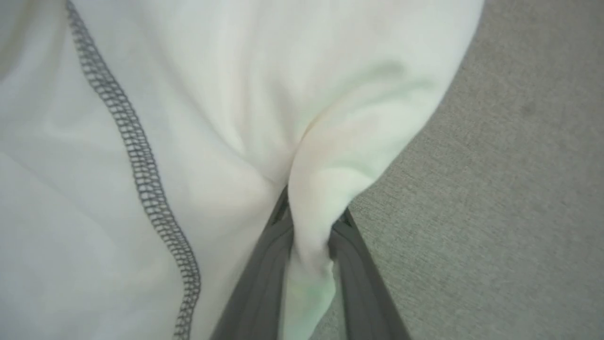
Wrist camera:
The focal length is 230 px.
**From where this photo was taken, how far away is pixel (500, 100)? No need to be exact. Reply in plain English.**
Depth: 12 cm.

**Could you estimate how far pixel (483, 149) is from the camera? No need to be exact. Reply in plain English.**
Its depth is about 12 cm.

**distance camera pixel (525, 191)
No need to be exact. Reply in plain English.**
12 cm, roughly.

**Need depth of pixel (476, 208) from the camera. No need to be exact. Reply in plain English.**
Around 12 cm.

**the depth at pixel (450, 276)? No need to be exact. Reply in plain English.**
Estimated at 12 cm.

